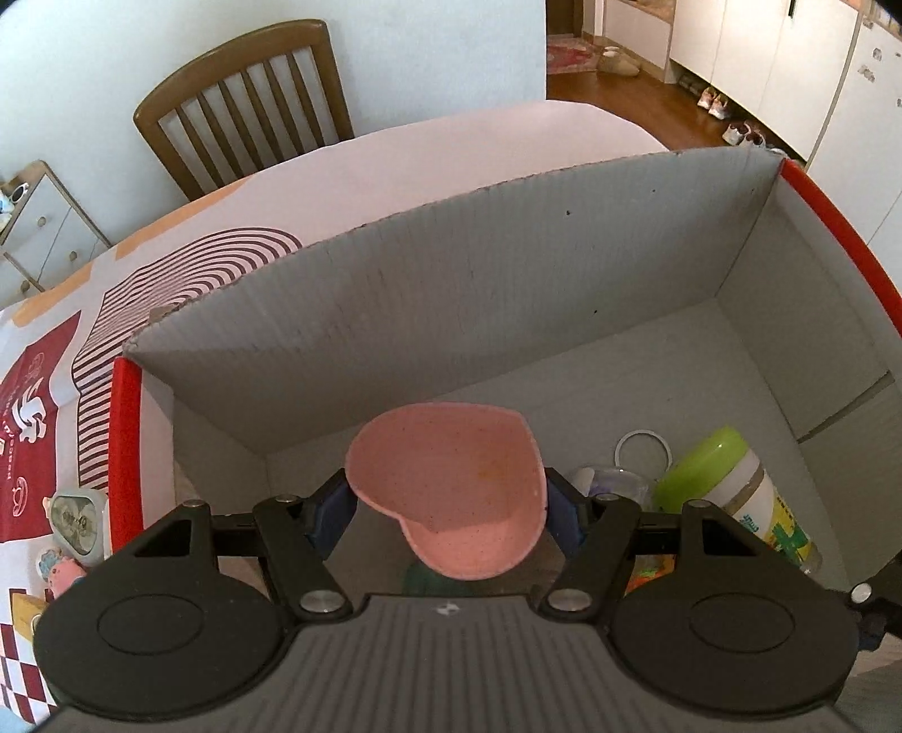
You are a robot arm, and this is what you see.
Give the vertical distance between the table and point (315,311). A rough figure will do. 0.08 metres
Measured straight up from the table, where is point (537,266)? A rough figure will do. 0.07 metres
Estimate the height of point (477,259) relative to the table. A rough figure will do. 0.08 metres
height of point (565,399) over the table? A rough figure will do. 0.00 metres
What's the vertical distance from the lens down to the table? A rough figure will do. 0.19 metres
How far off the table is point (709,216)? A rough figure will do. 0.07 metres
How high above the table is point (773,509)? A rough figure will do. 0.04 metres
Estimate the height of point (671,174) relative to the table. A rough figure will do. 0.10 metres
